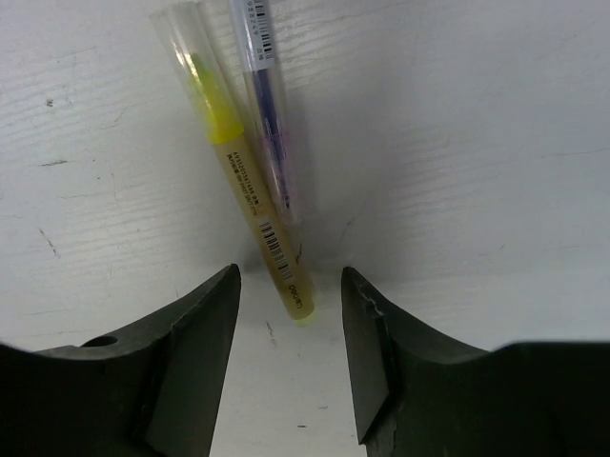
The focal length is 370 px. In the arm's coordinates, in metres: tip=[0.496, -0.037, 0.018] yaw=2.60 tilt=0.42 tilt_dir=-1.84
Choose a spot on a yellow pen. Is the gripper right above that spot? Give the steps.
Yellow pen: at (178, 26)
Spot straight below the gripper: (289, 275)
Offset right in the picture ≈ -0.032 m
Offset up in the picture ≈ 0.088 m
Picture right, in the arm's axes = (cos(yaw), sin(yaw)) = (cos(2.60), sin(2.60)) = (-0.857, 0.516)
Picture up, in the arm's axes = (-sin(yaw), cos(yaw)) = (-0.516, -0.857)
Move = offset right · picture right + offset up · picture up = -0.032 · (-0.857, 0.516) + 0.088 · (-0.516, -0.857) = (-0.018, -0.092) m
Target = tip + move = (0.496, -0.037) + (-0.018, -0.092) = (0.478, -0.129) m
Distance to move = √((-0.018)² + (-0.092)²) = 0.094 m
Lined up (within 0.02 m)? 0.094 ≥ 0.02, so no
